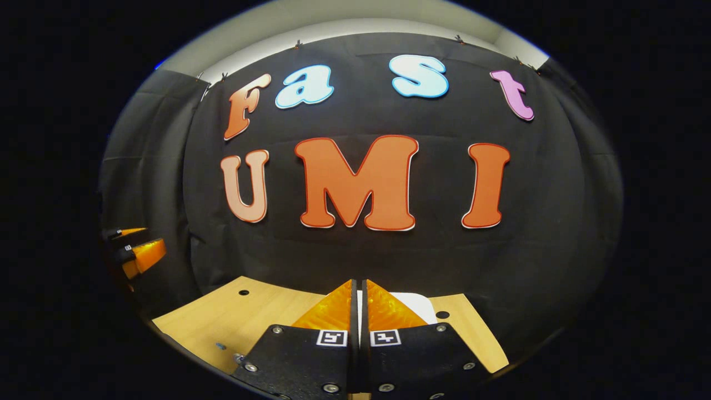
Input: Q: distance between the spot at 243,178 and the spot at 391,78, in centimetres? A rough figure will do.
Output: Roughly 66 centimetres
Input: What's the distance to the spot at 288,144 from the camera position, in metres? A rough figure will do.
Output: Roughly 0.51 metres
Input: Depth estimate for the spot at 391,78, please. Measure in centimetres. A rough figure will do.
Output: Roughly 41 centimetres
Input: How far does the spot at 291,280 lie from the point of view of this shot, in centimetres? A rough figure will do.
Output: Roughly 64 centimetres
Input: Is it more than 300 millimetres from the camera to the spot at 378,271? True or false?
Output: True
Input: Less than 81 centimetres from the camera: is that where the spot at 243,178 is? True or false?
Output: True
